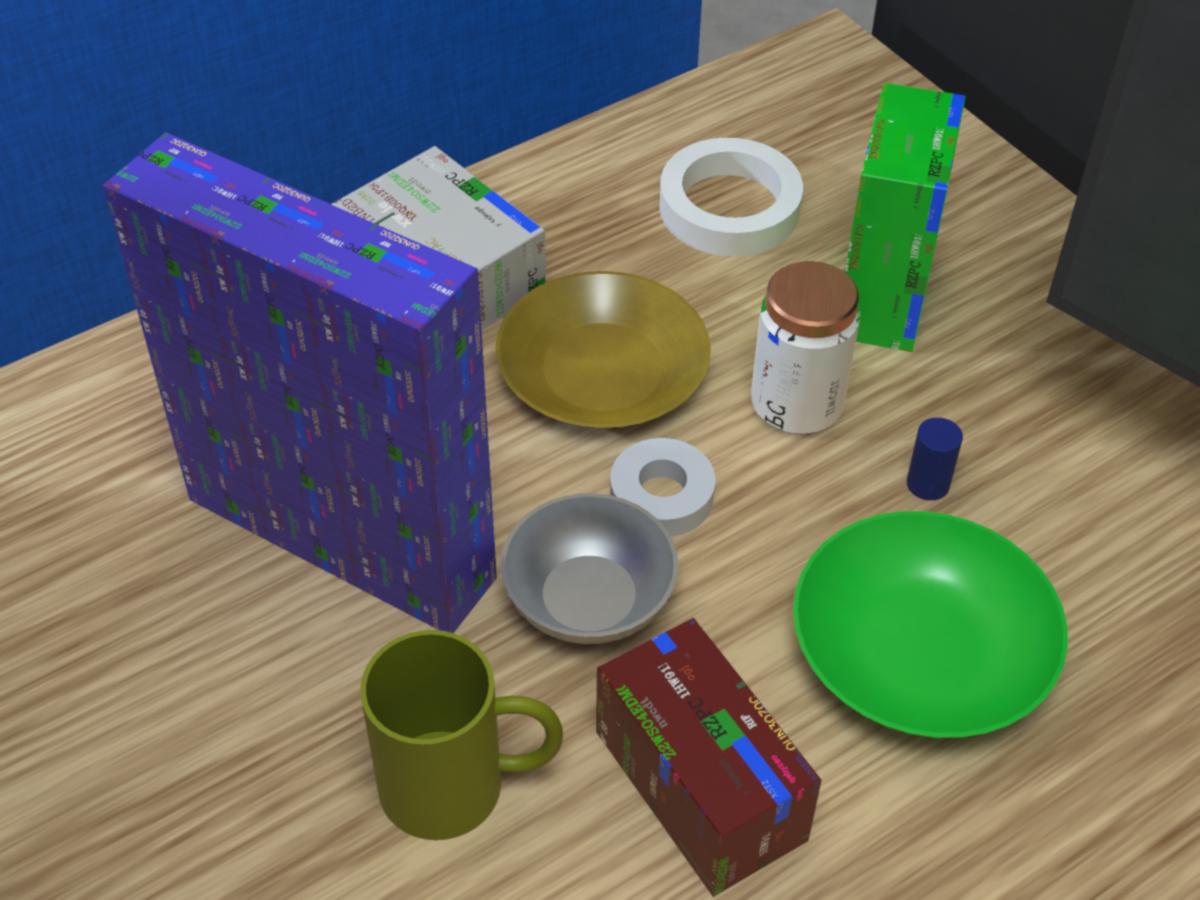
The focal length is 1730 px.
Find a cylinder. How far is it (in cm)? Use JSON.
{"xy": [934, 458], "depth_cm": 112.3}
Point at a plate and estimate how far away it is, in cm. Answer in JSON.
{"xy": [603, 349], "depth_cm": 123.7}
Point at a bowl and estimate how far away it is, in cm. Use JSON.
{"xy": [930, 624], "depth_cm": 108.8}
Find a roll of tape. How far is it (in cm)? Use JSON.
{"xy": [671, 466], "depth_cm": 115.6}
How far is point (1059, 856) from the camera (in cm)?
99.0
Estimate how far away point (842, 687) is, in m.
1.041
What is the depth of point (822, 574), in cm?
108.8
